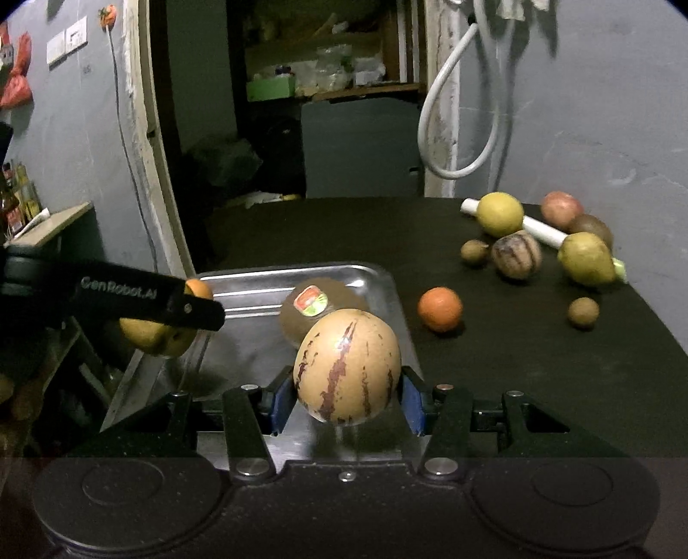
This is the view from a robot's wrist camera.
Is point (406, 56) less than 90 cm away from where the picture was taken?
no
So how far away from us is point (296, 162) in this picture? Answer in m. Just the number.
1.482
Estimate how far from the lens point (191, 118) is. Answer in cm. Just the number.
142.2
